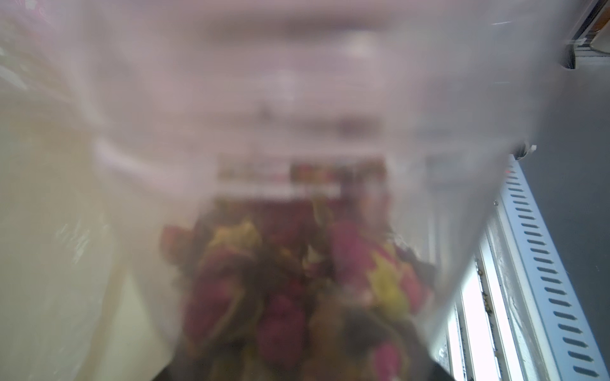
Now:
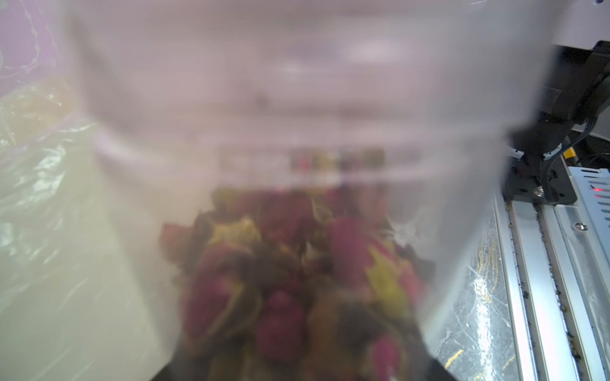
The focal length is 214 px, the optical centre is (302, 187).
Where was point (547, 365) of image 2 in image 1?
[467, 322]
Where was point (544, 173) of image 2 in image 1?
moved
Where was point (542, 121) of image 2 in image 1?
moved
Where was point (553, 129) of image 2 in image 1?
moved
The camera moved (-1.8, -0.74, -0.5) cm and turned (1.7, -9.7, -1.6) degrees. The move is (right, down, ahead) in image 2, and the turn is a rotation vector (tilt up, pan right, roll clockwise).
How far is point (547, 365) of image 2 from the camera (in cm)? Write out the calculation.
Same point in image 1: (467, 322)
Lens distortion: small, but non-square pixels can throw off triangulation
Estimated depth ≈ 20.0 cm
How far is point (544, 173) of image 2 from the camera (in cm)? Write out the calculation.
Same point in image 1: it moved, so can't triangulate
Estimated depth ≈ 28.8 cm
